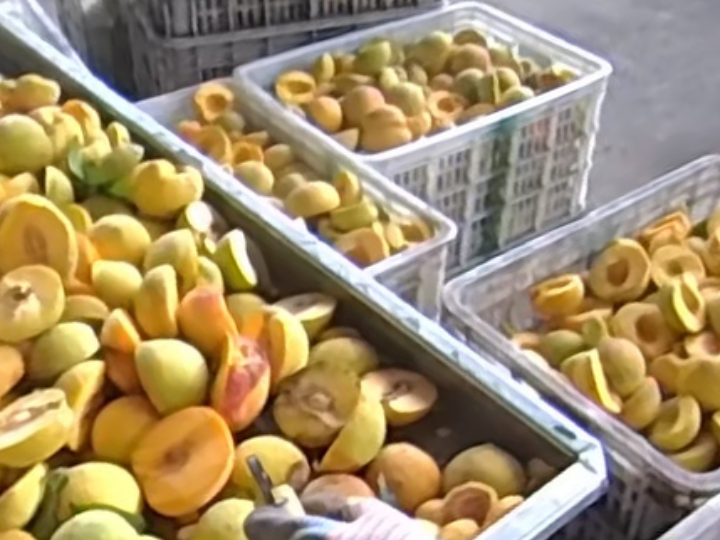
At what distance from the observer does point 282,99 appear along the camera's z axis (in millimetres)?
1505

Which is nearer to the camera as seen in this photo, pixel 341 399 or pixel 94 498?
pixel 94 498

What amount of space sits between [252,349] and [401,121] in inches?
29.41

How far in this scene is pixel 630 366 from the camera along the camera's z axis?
40.35 inches

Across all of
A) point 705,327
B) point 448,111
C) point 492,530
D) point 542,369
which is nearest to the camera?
point 492,530

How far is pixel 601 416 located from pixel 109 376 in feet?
1.548

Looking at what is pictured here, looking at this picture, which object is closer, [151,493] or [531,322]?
[151,493]

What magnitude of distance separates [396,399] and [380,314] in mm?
78

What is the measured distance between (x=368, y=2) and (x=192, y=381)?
1.155 metres

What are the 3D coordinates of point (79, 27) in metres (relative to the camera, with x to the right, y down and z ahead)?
(-0.554, -0.481, 1.965)

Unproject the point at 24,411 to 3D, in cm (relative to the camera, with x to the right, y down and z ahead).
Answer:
(-22.8, 9.6, 68.0)

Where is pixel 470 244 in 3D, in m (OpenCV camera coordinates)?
(0.178, -0.043, 1.603)

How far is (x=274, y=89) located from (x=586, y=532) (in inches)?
32.30

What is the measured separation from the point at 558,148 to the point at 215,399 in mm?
1051

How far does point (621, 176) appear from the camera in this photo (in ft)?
6.624

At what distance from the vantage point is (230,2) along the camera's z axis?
1620 millimetres

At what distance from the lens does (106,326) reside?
0.760m

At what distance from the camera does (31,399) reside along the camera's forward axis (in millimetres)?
686

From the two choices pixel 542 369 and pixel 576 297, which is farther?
pixel 576 297

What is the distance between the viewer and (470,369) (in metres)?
0.736

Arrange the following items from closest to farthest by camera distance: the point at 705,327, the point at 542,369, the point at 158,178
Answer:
1. the point at 158,178
2. the point at 542,369
3. the point at 705,327

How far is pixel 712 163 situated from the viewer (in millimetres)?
1372

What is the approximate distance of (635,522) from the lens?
38.52 inches
